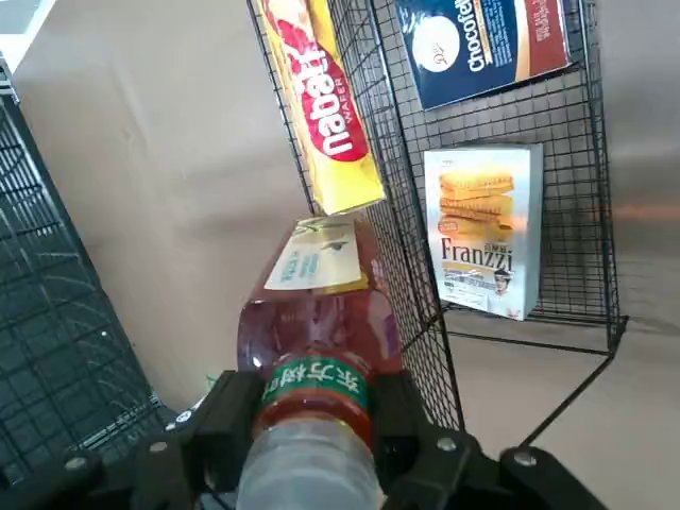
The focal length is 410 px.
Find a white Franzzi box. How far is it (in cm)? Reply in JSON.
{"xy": [485, 188], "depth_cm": 35.6}
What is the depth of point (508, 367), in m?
0.47
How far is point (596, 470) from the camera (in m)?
0.45
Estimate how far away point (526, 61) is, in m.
0.29
